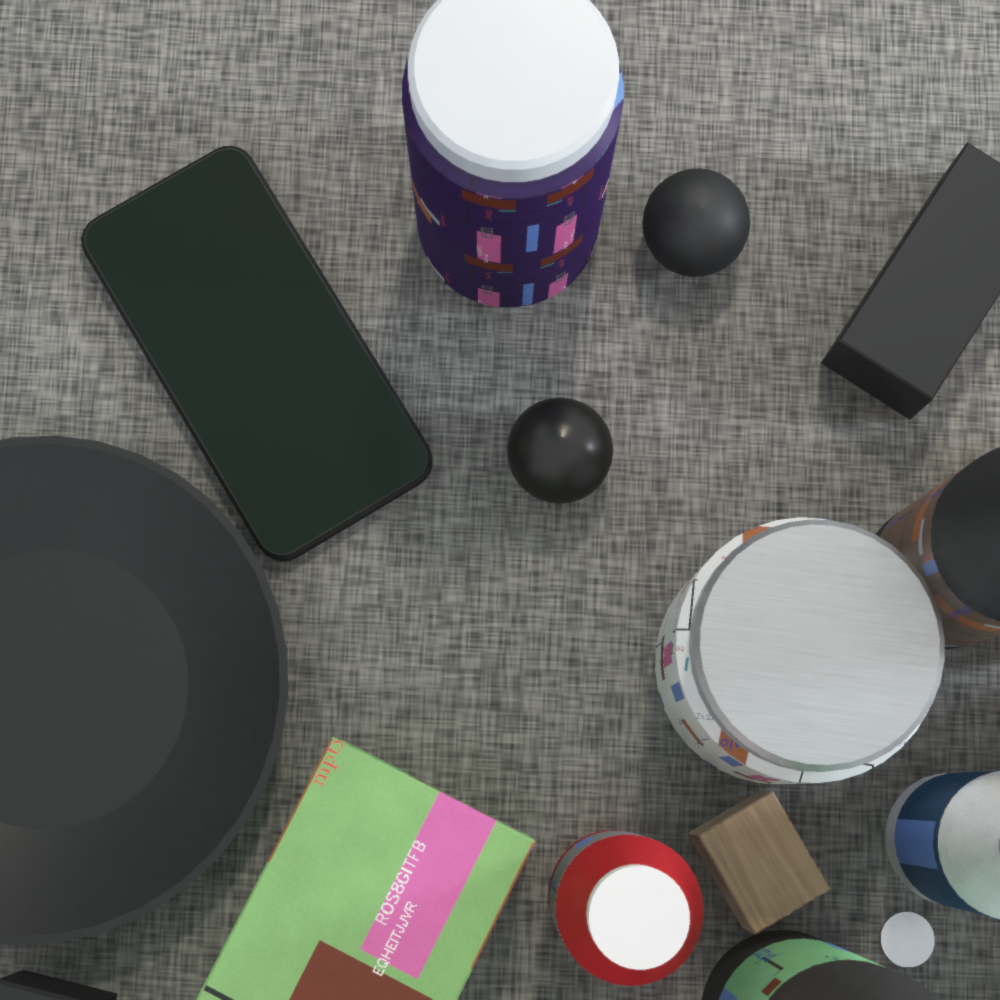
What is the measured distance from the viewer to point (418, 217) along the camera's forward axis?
631 millimetres

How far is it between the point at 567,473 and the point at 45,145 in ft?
0.795

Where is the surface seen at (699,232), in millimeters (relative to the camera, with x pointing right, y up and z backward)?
(72, 96, -635)

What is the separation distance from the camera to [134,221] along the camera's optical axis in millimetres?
664

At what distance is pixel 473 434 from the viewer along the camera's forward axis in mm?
660

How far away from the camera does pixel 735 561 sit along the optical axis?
554mm

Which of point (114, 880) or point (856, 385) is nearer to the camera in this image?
point (114, 880)

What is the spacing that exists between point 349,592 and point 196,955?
0.461 ft

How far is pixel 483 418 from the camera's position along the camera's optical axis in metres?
0.661

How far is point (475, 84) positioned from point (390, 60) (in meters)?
0.169

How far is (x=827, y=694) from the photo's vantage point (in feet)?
1.796

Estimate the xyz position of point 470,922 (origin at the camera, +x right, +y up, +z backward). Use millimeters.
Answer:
(-9, -136, -565)

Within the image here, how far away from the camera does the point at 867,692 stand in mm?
548

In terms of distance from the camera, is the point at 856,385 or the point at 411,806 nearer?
the point at 411,806

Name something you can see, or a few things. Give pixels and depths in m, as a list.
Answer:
- coin [907, 939]: 0.629 m
- jar [800, 653]: 0.550 m

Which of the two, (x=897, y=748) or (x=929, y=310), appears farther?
(x=929, y=310)

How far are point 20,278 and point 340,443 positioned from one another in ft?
0.458

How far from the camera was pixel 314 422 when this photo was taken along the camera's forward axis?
0.652 m
